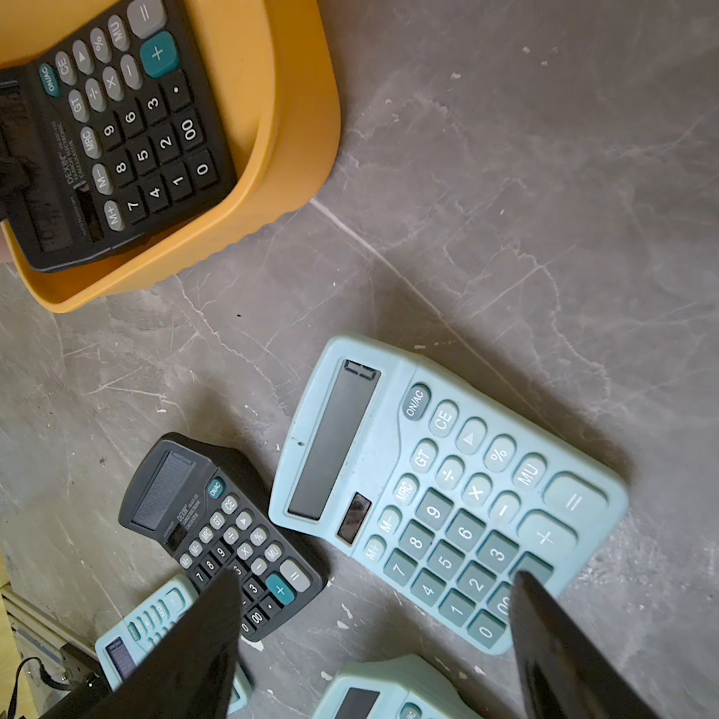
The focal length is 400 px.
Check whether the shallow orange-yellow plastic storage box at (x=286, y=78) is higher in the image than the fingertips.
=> Yes.
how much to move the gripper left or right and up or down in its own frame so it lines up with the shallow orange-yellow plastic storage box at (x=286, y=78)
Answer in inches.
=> Shift 1.3 inches to the left and 4.3 inches up.
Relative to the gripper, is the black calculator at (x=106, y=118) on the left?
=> Yes
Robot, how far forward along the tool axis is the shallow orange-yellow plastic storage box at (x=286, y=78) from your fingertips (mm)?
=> That'd be 126 millimetres.
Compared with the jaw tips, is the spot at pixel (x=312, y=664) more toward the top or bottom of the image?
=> The spot at pixel (x=312, y=664) is closer to the bottom edge than the jaw tips.
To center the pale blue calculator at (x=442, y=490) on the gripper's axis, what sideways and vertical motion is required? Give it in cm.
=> In the gripper frame, pointing the fingers straight at the pale blue calculator at (x=442, y=490) calls for a shift of 3.5 centimetres to the right and 5.3 centimetres down.
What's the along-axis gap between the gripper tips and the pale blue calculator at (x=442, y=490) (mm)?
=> 88 millimetres more.
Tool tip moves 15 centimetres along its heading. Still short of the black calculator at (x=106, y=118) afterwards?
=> Yes
